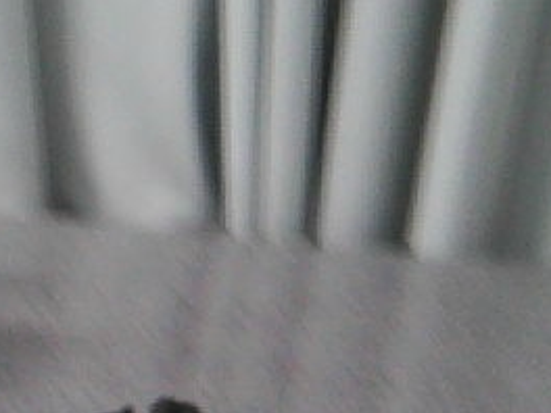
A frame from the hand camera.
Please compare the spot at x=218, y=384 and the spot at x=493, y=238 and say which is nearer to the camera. The spot at x=218, y=384.
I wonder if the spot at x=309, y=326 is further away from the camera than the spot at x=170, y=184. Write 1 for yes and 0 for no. 0
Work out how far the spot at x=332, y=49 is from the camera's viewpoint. 63.4 centimetres.
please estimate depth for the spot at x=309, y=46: 61.8 centimetres.
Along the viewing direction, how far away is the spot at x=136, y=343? 46.2 centimetres.
